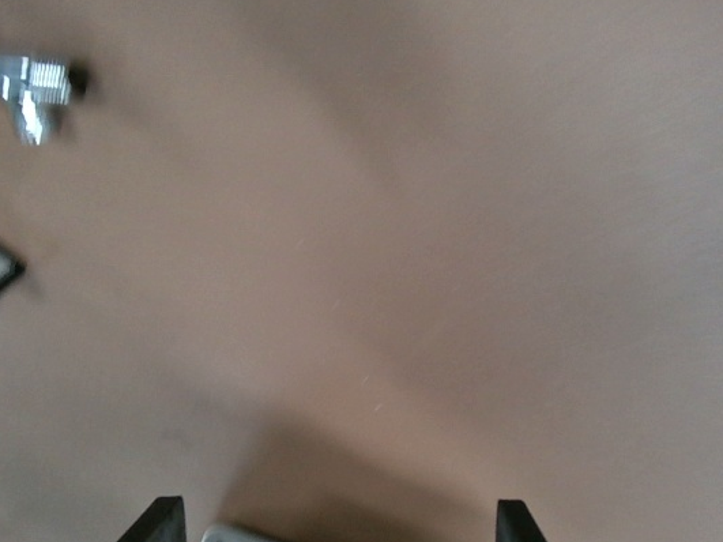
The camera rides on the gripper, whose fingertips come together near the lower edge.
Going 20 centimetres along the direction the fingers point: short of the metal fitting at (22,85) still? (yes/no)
no
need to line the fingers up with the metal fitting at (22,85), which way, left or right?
left
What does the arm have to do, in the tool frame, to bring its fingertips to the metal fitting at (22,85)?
left 14.9 centimetres / up 16.5 centimetres / forward 8.7 centimetres
